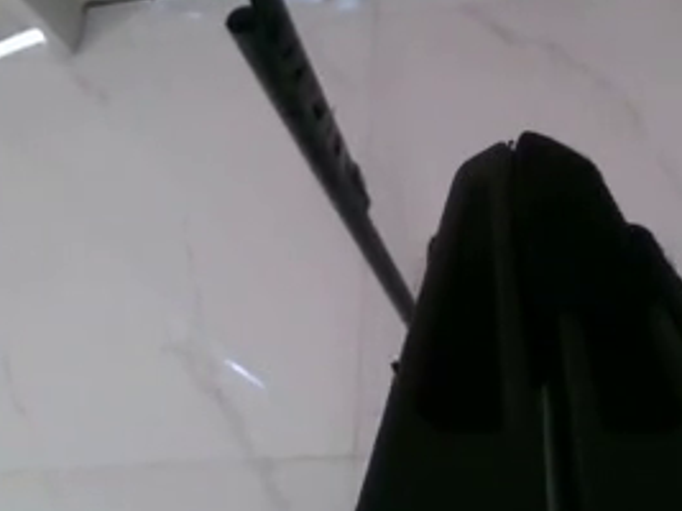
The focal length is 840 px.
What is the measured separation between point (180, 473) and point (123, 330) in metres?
0.255

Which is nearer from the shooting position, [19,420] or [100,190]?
[19,420]

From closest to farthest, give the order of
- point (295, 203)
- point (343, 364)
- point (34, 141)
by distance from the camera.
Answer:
point (343, 364) → point (295, 203) → point (34, 141)

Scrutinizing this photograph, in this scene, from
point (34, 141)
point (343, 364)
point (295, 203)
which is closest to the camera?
point (343, 364)

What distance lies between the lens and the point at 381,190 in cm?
133.7

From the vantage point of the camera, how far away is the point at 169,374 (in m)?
1.300

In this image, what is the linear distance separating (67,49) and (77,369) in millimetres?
654

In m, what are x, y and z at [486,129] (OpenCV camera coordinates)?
(0.242, -0.207, 1.335)

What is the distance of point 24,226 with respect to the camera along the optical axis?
4.911ft

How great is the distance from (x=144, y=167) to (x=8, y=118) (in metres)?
0.321

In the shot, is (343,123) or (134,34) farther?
(134,34)

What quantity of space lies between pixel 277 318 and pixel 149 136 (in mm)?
446

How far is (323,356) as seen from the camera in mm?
1247

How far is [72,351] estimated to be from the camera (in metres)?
1.363

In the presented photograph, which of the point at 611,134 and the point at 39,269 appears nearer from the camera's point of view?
the point at 611,134

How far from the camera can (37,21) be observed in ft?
5.231

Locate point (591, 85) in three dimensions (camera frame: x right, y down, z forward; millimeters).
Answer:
(417, -281, 1321)

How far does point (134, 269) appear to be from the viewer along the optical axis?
1.400 meters

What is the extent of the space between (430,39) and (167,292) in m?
0.620

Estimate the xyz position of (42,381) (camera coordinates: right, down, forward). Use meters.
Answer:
(-0.449, 0.191, 1.353)

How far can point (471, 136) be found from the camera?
4.378ft

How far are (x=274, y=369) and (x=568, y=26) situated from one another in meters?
0.754

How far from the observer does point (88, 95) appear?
159.3 cm
